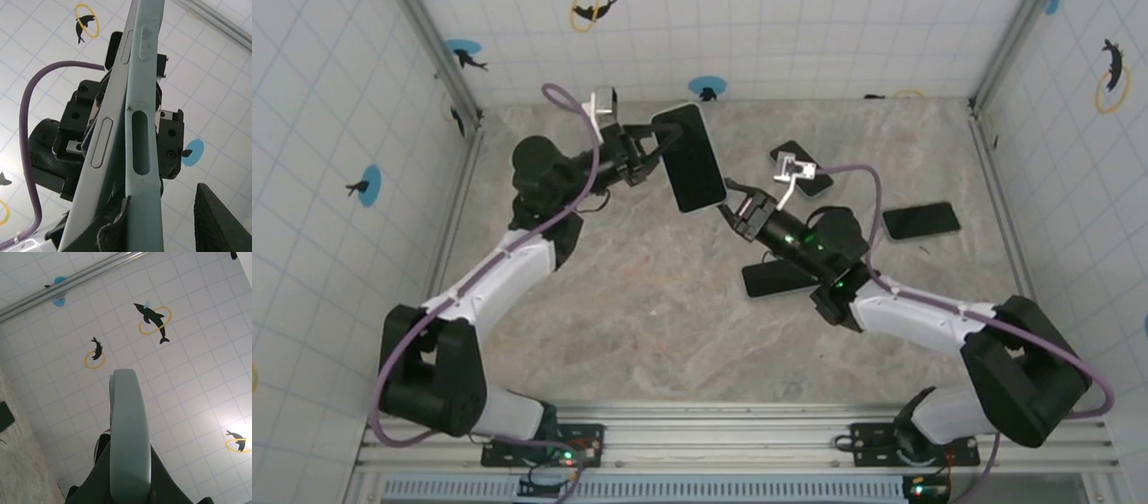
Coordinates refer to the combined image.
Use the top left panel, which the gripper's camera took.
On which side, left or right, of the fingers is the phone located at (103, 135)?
Left.
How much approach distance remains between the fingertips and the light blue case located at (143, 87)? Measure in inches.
1.1in.
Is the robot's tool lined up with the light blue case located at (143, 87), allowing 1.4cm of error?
No.
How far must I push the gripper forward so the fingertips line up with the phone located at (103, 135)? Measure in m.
0.018m.
